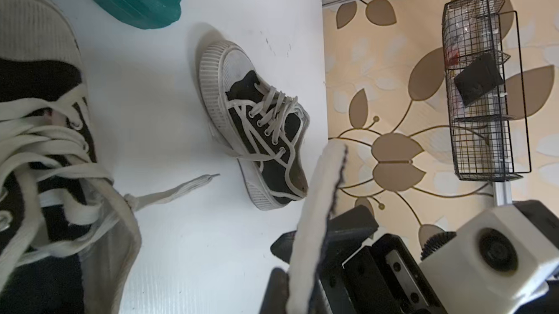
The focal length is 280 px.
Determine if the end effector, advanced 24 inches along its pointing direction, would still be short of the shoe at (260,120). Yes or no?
No.
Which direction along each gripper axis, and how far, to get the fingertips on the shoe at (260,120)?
In the end effector's own frame, reaching the shoe at (260,120) takes a move of 4.2 centimetres left, 6.6 centimetres down and 25.3 centimetres forward.
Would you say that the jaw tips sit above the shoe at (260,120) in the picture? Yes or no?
No.
